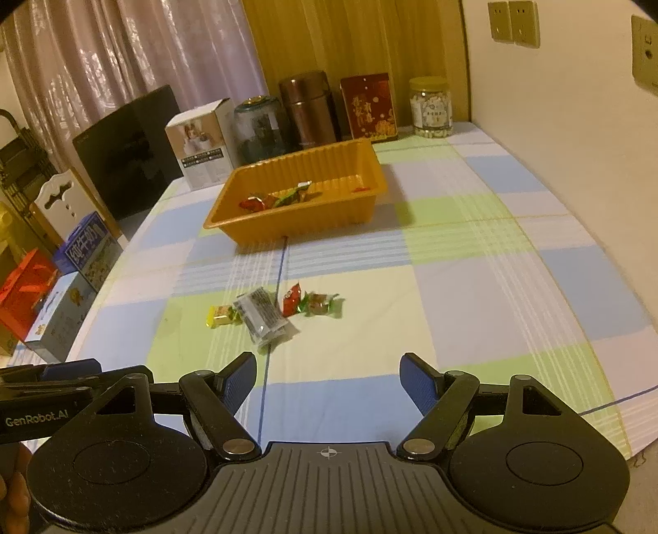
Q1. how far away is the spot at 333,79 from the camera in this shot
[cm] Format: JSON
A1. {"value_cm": 61.6}

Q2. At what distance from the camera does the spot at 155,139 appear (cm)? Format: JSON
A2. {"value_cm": 77.3}

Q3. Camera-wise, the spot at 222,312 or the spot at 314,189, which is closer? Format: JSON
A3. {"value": "spot at 222,312"}

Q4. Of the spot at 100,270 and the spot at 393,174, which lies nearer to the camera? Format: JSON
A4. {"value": "spot at 393,174"}

